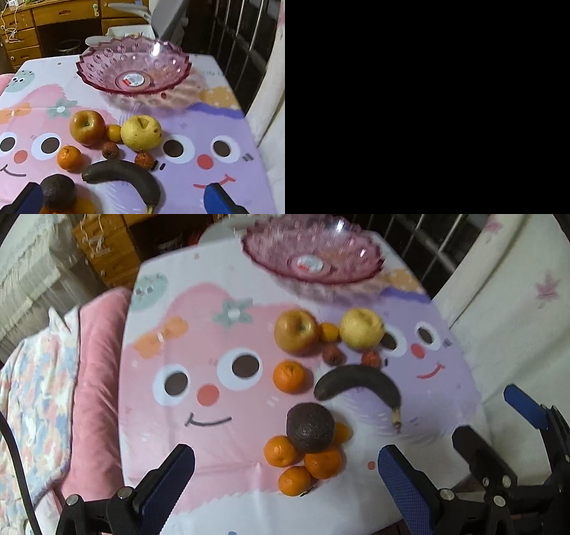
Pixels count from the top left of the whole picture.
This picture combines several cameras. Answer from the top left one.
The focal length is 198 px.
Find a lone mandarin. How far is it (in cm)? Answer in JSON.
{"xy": [69, 158], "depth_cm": 32.0}
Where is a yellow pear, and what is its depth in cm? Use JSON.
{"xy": [141, 132], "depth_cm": 32.1}
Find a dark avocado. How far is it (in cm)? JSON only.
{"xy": [59, 192], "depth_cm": 25.3}
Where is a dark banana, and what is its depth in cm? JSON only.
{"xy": [126, 179], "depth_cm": 31.4}
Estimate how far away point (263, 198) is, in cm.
27.5
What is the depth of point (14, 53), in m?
1.336
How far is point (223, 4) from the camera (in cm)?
64.9
